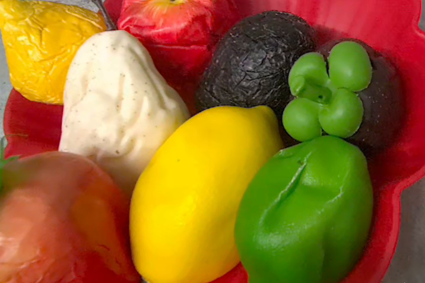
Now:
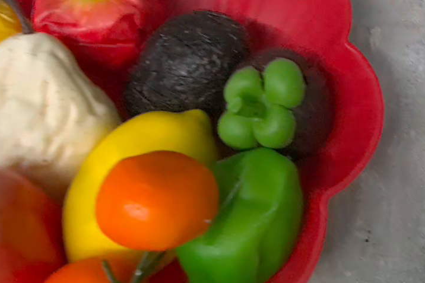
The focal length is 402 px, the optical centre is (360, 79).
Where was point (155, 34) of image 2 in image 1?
[225, 35]
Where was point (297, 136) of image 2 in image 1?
[365, 123]
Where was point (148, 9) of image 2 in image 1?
[219, 12]
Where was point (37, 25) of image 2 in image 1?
[120, 28]
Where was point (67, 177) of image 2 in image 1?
[138, 170]
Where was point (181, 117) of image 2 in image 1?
[247, 110]
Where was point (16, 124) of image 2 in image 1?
[94, 115]
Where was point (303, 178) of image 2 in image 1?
[373, 171]
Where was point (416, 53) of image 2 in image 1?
out of view
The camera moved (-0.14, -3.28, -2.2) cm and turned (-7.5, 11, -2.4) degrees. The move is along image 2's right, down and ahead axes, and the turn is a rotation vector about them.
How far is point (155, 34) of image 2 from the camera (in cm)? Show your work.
Same point in image 1: (225, 35)
Lens distortion: small
With the camera's turn undone = (225, 35) rotated by (7.5, -11, 2.4) degrees = (130, -34)
Parallax in y = -34 - 34 = -68 px
Pixels from centre = -34 - 79 = -113 px
Depth = (focal length * move down - pixels from centre * move ahead) / parallax = (402 * (-3.28) - (-113) * (-2.2)) / (-68) = (-1318.56 - 248.6) / (-68) = -1567.16 / (-68) = 23.0 cm
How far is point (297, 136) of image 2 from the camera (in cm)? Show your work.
Same point in image 1: (365, 123)
Lens distortion: small
With the camera's turn undone = (365, 123) rotated by (7.5, -11, 2.4) degrees = (286, 69)
Parallax in y = 69 - 136 = -67 px
Pixels from centre = 69 - 79 = -10 px
Depth = (focal length * move down - pixels from centre * move ahead) / parallax = (402 * (-3.28) - (-10) * (-2.2)) / (-67) = (-1318.56 - 22) / (-67) = -1340.56 / (-67) = 20.0 cm
